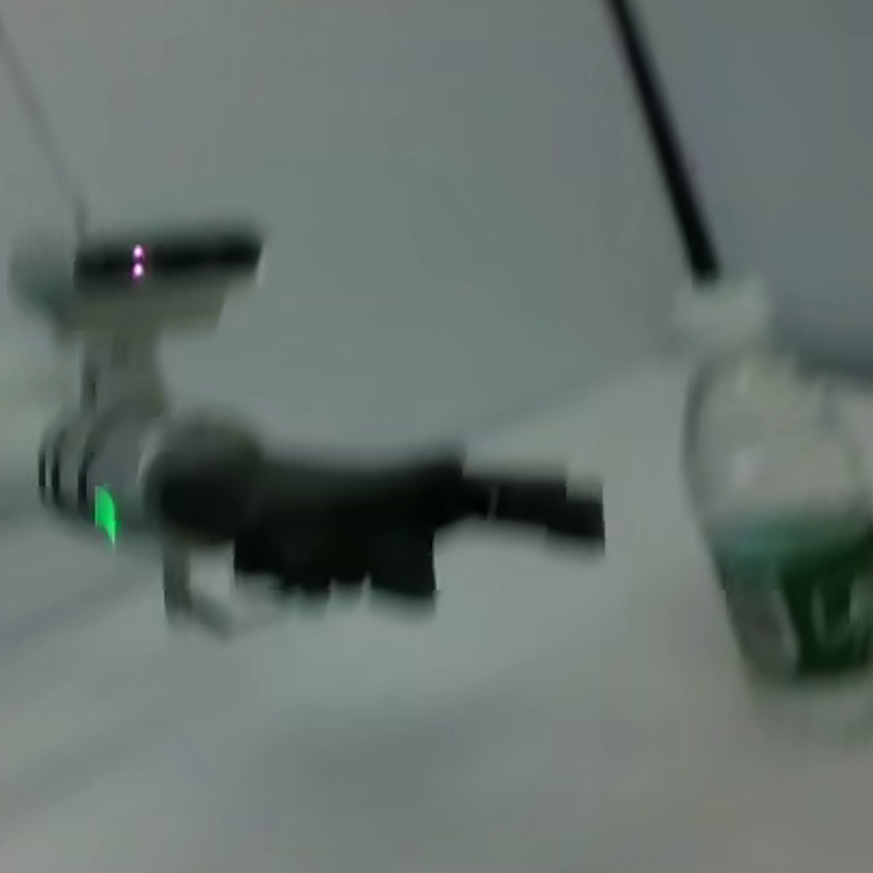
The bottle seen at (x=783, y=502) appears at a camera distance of 0.448 meters.
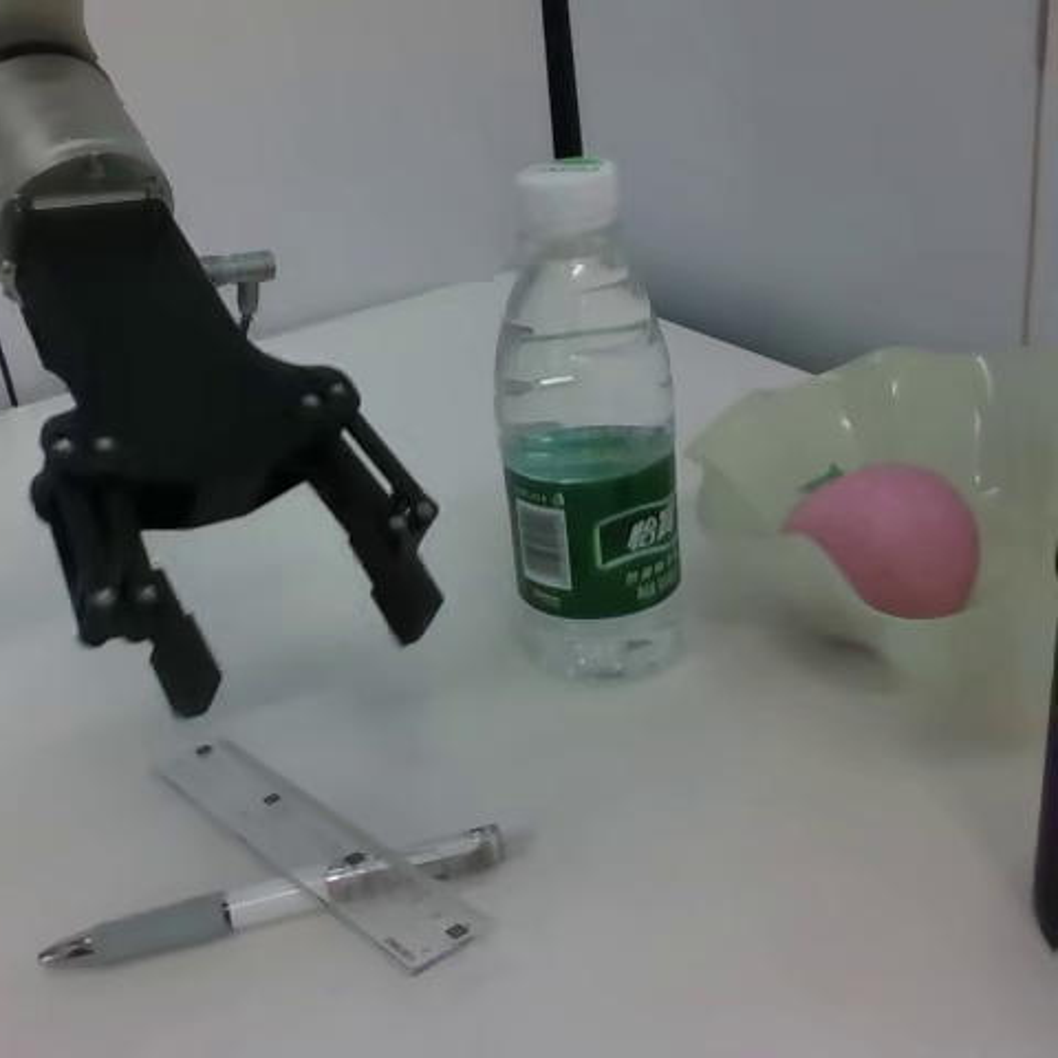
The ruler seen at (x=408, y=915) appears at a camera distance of 0.382 meters.
